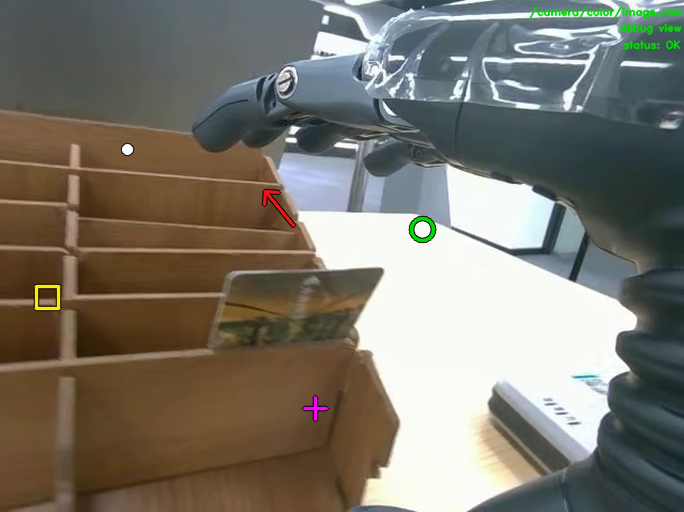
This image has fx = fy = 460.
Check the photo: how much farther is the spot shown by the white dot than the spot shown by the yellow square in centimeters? 5.8 cm
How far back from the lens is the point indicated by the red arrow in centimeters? 23.0 cm
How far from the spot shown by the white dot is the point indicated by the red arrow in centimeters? 7.0 cm
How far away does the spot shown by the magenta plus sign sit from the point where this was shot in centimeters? 17.5 cm
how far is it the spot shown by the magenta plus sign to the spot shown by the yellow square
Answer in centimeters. 10.6 cm
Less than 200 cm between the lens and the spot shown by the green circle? yes
